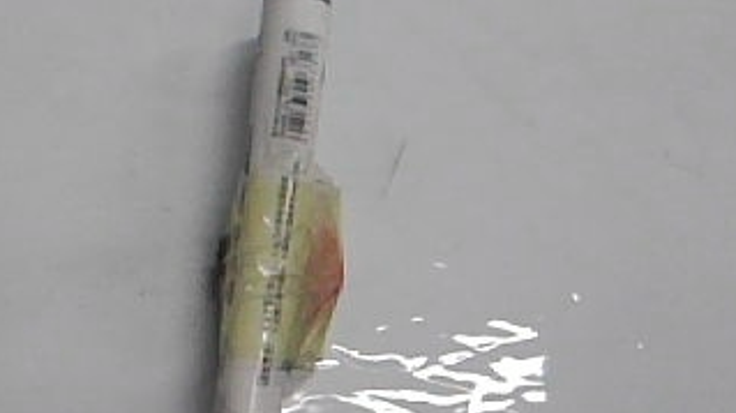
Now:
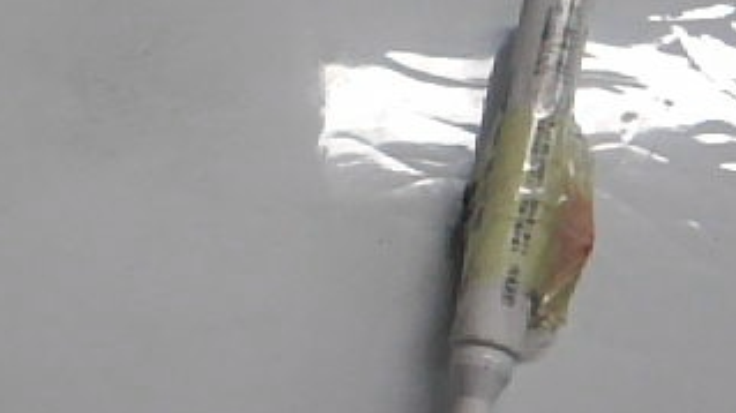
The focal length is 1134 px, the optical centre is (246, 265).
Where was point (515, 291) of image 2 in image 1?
[269, 369]
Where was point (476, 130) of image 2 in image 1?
[226, 162]
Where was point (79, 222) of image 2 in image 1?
out of view
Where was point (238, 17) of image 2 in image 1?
out of view
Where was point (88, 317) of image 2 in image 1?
out of view
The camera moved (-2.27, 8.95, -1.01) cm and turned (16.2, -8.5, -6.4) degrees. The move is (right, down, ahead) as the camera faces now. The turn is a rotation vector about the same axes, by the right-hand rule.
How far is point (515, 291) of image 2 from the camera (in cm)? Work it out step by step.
Match in image 1: (269, 369)
Lens distortion: small
Corrected for the turn = (269, 369) rotated by (-16.2, 8.5, 6.4) degrees = (416, 726)
Shift in y = 726 - 291 = 435 px
Pixels from centre = 726 - 265 = 461 px
Depth = (focal length * move down - pixels from centre * move ahead) / shift = (1134 * 8.95 - 461 * (-1.01)) / 435 = (10149.3 - (-465.61)) / 435 = 10614.91 / 435 = 24.4 cm
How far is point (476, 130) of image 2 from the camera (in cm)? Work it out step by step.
Match in image 1: (226, 162)
Lens distortion: small
Corrected for the turn = (226, 162) rotated by (-16.2, 8.5, 6.4) degrees = (390, 494)
Shift in y = 494 - 130 = 364 px
Pixels from centre = 494 - 265 = 229 px
Depth = (focal length * move down - pixels from centre * move ahead) / shift = (1134 * 8.95 - 229 * (-1.01)) / 364 = (10149.3 - (-231.29)) / 364 = 10380.59 / 364 = 28.5 cm
